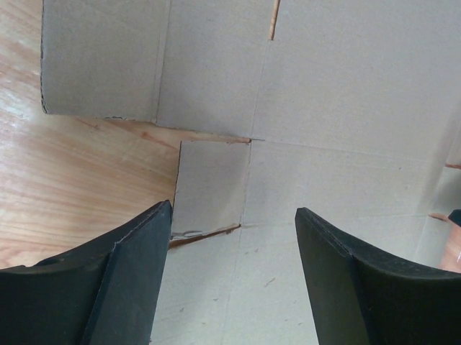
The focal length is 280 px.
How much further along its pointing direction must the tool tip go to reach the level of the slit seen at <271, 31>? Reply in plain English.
The gripper's remaining advance to be level with the slit seen at <271, 31> is 94 millimetres.
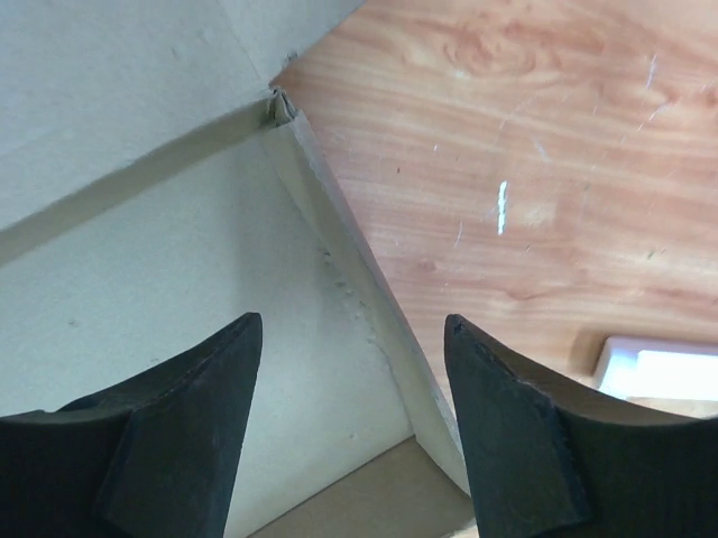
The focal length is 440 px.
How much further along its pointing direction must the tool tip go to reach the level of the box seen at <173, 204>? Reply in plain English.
The gripper's remaining advance to be level with the box seen at <173, 204> is 50 millimetres.
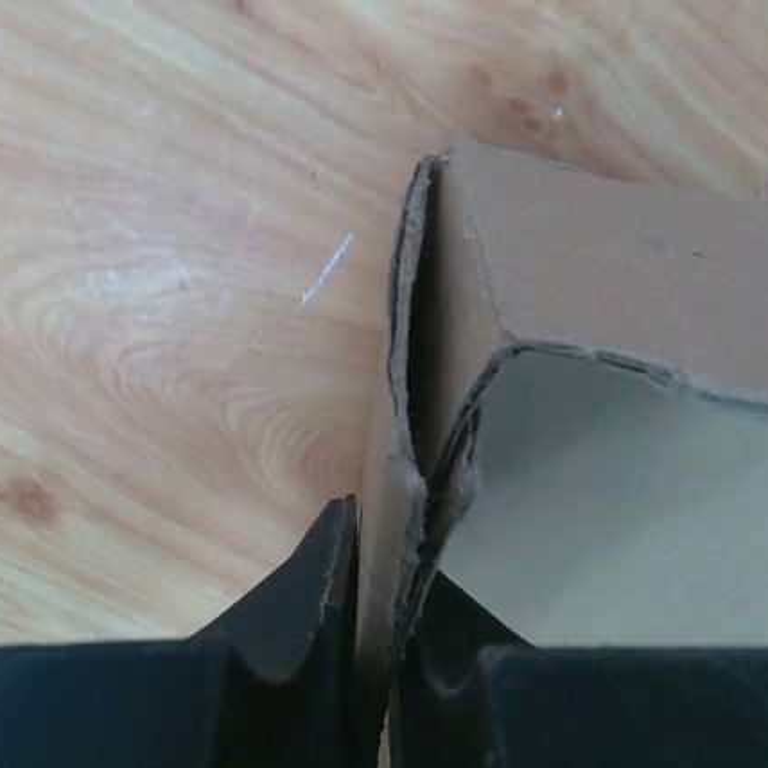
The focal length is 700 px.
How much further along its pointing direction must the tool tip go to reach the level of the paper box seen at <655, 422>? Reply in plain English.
The gripper's remaining advance to be level with the paper box seen at <655, 422> is 40 millimetres.
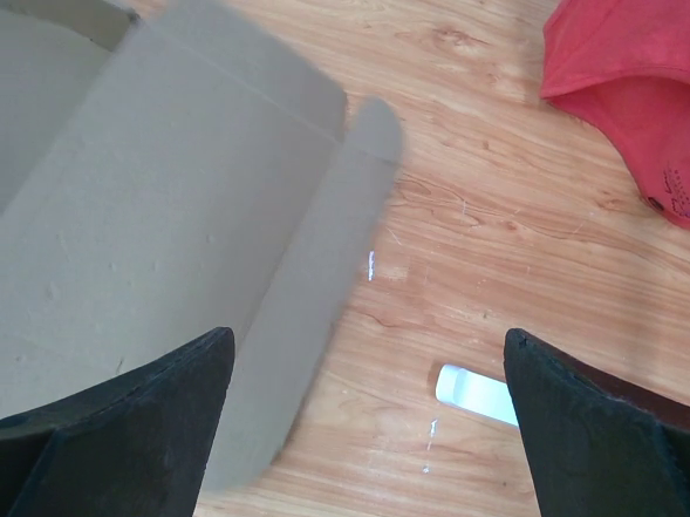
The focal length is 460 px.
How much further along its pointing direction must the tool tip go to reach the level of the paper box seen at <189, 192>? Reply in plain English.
The gripper's remaining advance to be level with the paper box seen at <189, 192> is 218 millimetres.
